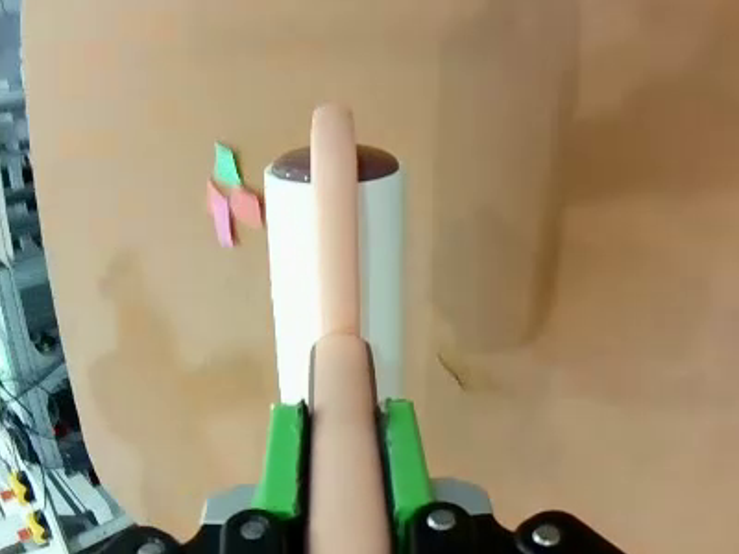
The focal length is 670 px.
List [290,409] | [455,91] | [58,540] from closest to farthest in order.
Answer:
[290,409] → [455,91] → [58,540]

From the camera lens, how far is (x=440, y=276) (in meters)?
0.28

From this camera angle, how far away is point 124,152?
47.6 cm

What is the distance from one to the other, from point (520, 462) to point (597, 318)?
0.257ft

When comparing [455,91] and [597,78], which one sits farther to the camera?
[455,91]

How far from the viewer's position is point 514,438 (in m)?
0.27

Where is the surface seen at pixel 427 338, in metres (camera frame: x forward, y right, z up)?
(0.290, 0.026, -0.027)

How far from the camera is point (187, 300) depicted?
1.494ft

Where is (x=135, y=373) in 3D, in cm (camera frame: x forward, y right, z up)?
(57.1, -21.0, -8.7)

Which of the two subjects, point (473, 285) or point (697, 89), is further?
point (473, 285)

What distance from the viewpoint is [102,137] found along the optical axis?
0.50m

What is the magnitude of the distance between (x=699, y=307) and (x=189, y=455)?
446 millimetres

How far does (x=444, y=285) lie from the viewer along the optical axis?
27.6cm

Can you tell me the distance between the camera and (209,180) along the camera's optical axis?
1.286ft

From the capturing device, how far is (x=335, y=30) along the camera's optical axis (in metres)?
0.28

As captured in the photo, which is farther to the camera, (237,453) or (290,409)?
(237,453)

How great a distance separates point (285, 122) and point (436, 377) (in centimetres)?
14.5

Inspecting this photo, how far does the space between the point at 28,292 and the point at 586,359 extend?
156.9 cm

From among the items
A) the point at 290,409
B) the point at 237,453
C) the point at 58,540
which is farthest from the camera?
the point at 58,540

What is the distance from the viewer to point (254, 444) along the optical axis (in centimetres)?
43.7

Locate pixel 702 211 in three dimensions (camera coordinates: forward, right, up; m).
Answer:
(0.187, 0.102, 0.020)

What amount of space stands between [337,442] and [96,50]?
44.4cm

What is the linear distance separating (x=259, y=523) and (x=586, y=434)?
0.16 meters
